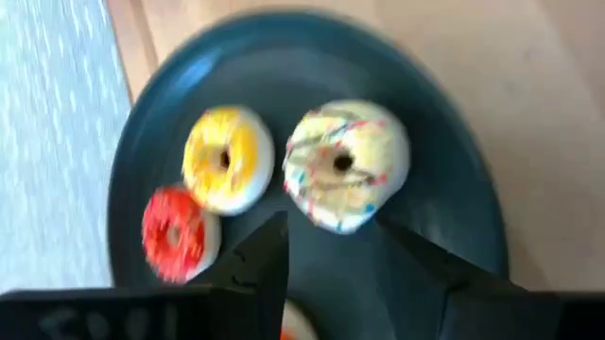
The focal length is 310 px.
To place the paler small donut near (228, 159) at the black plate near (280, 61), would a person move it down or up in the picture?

Up.

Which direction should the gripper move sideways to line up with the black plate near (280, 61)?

Left.

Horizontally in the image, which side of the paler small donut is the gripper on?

Right.

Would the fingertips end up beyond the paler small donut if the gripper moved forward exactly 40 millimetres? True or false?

False.

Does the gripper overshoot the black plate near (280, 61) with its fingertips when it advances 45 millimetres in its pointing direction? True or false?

False.

